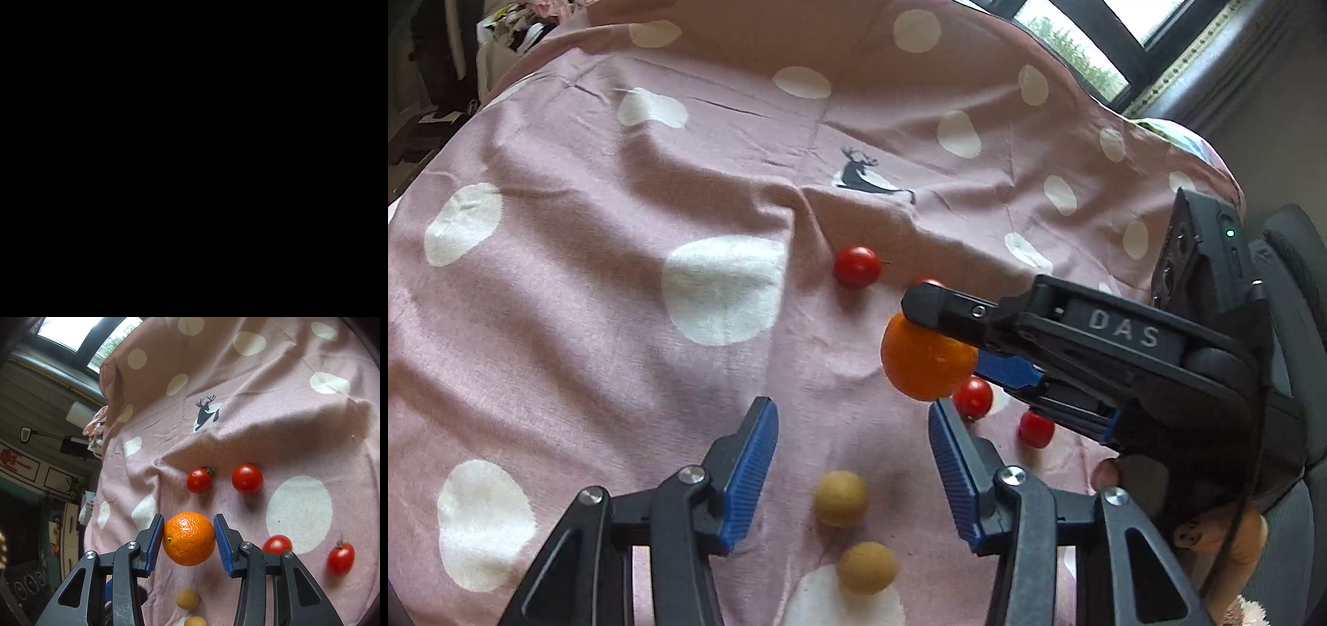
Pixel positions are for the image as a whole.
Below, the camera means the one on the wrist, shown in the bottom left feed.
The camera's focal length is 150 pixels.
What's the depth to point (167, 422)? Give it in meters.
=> About 0.260 m.
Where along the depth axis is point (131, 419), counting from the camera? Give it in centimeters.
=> About 36.9 cm from the camera.
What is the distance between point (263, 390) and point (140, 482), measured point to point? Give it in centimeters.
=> Roughly 21.0 cm in a straight line.
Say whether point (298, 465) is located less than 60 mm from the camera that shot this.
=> No.
